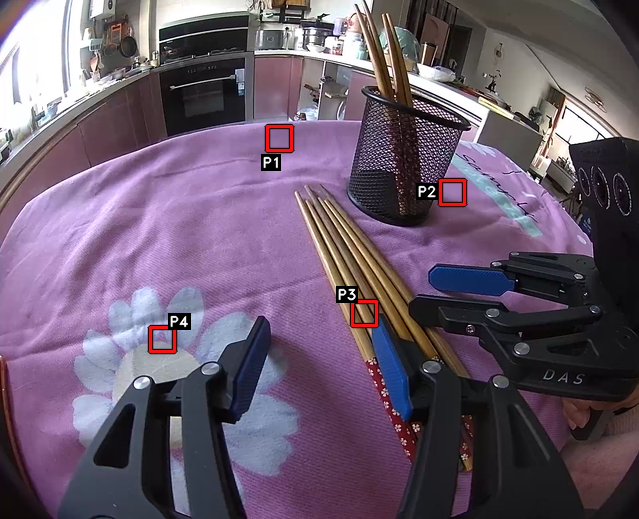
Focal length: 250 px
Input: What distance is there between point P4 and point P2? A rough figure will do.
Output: 11 inches
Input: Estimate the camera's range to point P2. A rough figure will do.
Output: 9 inches
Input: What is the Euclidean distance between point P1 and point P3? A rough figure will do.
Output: 9 inches
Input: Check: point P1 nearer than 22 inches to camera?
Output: yes
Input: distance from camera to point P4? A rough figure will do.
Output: 4 inches
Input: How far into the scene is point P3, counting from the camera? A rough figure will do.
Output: 5 inches
